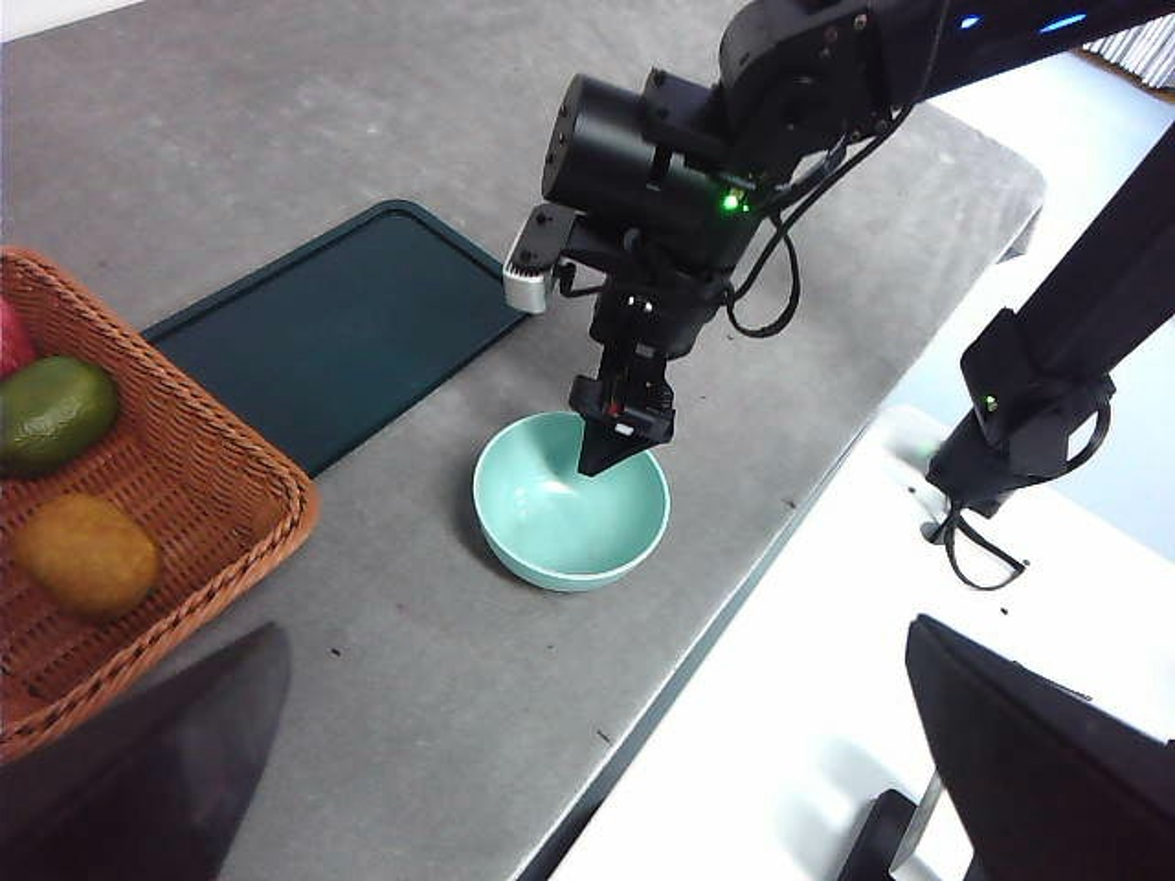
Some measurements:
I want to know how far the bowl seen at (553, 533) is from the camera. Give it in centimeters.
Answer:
54.3 centimeters, roughly.
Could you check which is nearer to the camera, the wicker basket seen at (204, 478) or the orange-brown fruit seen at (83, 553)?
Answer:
The nearer one is the orange-brown fruit.
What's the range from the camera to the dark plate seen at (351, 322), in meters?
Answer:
Roughly 0.616 meters from the viewpoint.
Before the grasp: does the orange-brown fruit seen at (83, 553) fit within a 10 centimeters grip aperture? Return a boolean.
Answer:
True
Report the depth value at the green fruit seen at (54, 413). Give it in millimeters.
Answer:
The green fruit seen at (54, 413) sits about 465 millimeters away.
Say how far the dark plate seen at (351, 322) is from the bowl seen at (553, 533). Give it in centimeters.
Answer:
approx 22.5 centimeters
